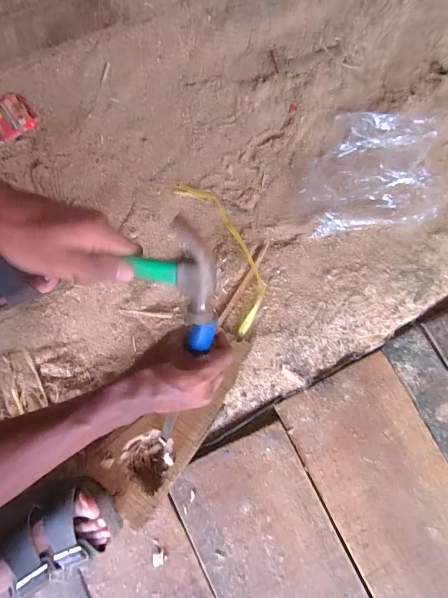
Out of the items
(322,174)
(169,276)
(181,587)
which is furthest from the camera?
(322,174)

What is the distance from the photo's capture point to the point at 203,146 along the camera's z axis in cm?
56.4

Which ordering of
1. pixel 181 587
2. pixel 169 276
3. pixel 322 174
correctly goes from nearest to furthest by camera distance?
pixel 169 276 → pixel 181 587 → pixel 322 174

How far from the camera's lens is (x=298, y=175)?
1.820 ft

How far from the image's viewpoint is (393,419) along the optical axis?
488 millimetres

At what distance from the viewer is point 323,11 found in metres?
0.587

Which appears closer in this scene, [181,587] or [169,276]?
[169,276]

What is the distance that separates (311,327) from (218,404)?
183mm

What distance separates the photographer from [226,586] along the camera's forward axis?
454 millimetres

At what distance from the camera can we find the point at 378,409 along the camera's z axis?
489 millimetres

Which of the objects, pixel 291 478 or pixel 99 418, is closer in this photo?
pixel 99 418

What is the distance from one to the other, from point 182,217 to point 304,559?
537 mm

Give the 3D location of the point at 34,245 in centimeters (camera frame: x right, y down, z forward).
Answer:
(-15.0, -4.3, 24.7)

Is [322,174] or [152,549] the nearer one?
[152,549]

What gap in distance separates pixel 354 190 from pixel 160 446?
1.657ft

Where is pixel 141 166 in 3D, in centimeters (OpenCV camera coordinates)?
(-14.8, -23.7, 55.7)

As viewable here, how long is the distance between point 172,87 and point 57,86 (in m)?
0.204

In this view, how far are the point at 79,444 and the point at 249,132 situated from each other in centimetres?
54.5

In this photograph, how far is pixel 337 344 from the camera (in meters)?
0.503

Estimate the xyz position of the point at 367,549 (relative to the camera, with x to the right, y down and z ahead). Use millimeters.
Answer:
(197, 344, 461)

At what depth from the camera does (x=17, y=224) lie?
0.239 meters

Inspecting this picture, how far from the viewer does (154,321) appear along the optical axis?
52.0 centimetres

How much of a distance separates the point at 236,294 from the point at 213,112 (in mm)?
341
